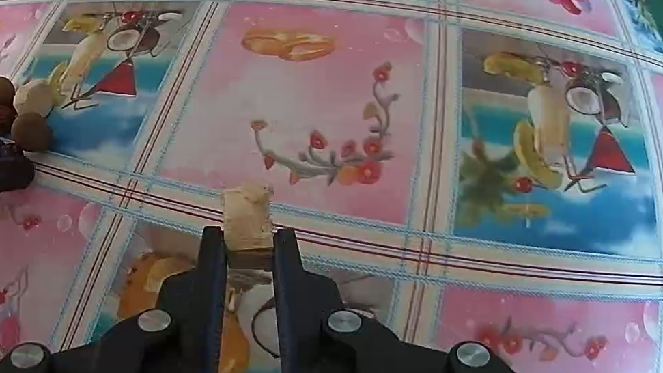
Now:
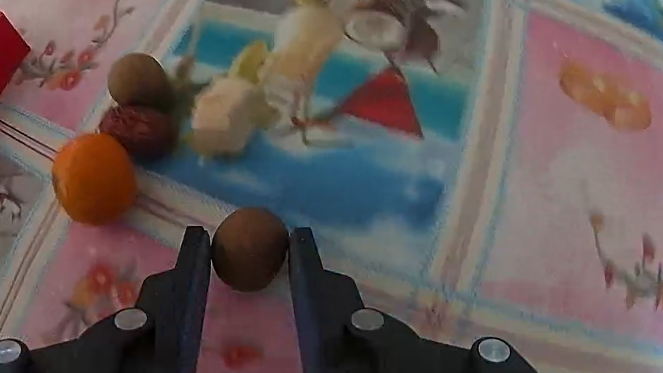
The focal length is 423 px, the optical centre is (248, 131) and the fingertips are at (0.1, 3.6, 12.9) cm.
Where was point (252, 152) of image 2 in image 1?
[49, 118]
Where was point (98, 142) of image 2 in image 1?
out of view
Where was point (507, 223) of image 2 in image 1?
[182, 134]
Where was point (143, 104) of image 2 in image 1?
out of view
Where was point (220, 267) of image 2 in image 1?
out of view
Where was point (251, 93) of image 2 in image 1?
[42, 85]
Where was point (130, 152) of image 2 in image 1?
out of view
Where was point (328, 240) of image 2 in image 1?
[78, 157]
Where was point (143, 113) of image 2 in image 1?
out of view
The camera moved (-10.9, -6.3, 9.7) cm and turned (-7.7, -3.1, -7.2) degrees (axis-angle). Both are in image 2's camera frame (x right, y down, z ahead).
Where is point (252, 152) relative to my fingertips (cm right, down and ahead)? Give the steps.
Match in image 1: (49, 118)
Lens distortion: too large to triangulate
Estimated depth ≈ 15.1 cm
Right of the camera = (x - centre x) × depth / focal length = (252 - 248) × 15.1 / 423 = 0.1 cm
Down from the camera = (y - centre y) × depth / focal length = (152 - 131) × 15.1 / 423 = 0.7 cm
From the fingertips = (right, down, depth) - fingertips = (0.1, 0.7, 15.1) - (0.1, 3.6, 12.9) = (0.0, -2.9, 2.2) cm
Between the fingers? no
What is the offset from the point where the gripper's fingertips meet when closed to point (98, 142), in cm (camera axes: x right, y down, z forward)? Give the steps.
Match in image 1: out of view, so can't triangulate
Estimated depth ≈ 13.5 cm
Right of the camera ≈ -5.0 cm
Down from the camera ≈ 0.4 cm
From the fingertips = (right, down, depth) - fingertips = (-5.0, 0.4, 13.5) - (0.1, 3.6, 12.9) = (-5.1, -3.2, 0.6) cm
Between the fingers? no
